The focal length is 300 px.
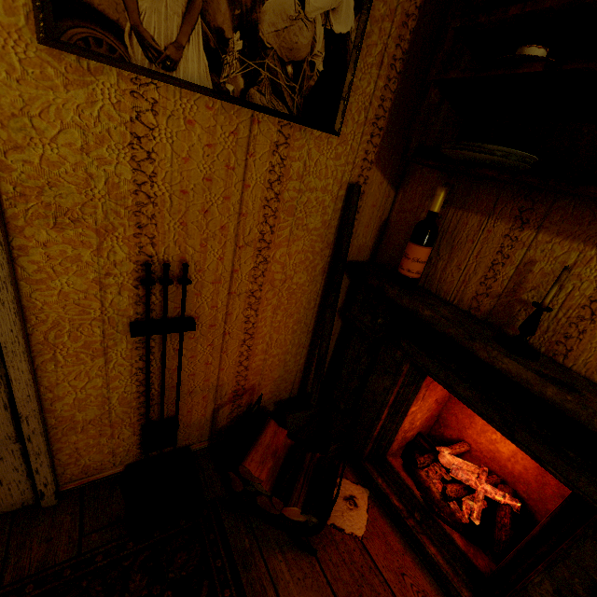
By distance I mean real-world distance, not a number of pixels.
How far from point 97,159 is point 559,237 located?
5.13 feet

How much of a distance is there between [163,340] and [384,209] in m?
1.29

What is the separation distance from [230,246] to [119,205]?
43 centimetres

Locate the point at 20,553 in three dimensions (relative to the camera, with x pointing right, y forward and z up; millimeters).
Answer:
(-1145, 1228, -1049)

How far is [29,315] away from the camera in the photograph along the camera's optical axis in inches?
40.5

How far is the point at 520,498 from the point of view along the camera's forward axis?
1.65 meters

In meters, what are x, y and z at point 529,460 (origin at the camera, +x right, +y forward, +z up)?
(1.24, 1.60, -0.87)

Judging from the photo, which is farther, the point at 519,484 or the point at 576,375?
the point at 519,484

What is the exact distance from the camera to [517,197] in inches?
45.5

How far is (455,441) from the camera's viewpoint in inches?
76.5

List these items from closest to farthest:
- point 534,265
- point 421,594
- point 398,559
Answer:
point 534,265
point 421,594
point 398,559

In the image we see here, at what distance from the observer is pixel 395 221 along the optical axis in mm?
1634

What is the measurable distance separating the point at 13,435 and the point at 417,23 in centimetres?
233

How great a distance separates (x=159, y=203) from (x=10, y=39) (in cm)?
49

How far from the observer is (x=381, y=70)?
1.25m

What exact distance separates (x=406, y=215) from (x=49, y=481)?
2103 mm

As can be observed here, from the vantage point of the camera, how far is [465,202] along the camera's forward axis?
4.33ft

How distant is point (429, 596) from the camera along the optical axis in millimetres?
1397

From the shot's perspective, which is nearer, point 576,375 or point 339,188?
point 576,375

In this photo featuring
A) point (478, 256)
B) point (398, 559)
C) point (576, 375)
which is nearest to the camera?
point (576, 375)

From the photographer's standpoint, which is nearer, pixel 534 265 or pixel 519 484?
pixel 534 265

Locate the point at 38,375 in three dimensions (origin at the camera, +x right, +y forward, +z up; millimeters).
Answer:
(-990, 1138, -293)

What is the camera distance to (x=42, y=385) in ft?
3.81
